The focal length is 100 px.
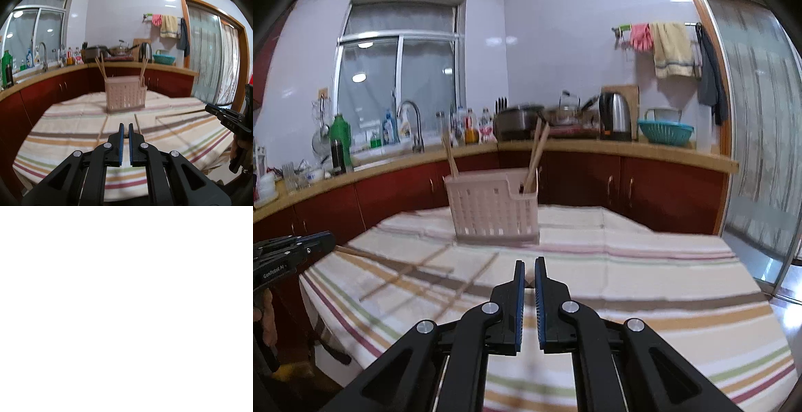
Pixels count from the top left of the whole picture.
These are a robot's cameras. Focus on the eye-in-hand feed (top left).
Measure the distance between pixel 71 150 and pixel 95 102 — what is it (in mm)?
339

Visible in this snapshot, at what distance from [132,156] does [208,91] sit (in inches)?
74.95

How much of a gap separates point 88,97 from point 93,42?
4.462 ft

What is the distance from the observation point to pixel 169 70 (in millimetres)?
739

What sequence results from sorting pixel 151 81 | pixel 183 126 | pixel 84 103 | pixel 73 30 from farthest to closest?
1. pixel 73 30
2. pixel 151 81
3. pixel 84 103
4. pixel 183 126

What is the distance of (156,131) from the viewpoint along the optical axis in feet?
1.071

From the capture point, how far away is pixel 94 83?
1068mm

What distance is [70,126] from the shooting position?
328 mm

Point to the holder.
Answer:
(126, 97)

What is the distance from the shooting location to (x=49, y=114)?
1.287 ft

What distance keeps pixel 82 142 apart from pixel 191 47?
5.887 feet

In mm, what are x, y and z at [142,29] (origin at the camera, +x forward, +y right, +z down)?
(1109, 235, -1055)

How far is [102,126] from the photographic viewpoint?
34.6cm

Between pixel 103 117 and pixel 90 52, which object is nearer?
pixel 103 117

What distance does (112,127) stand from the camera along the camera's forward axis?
1.131ft

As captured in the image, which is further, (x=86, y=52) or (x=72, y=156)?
(x=86, y=52)

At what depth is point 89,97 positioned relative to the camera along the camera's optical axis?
61.6 cm

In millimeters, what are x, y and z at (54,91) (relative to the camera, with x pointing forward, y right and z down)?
(637, -598, -91)
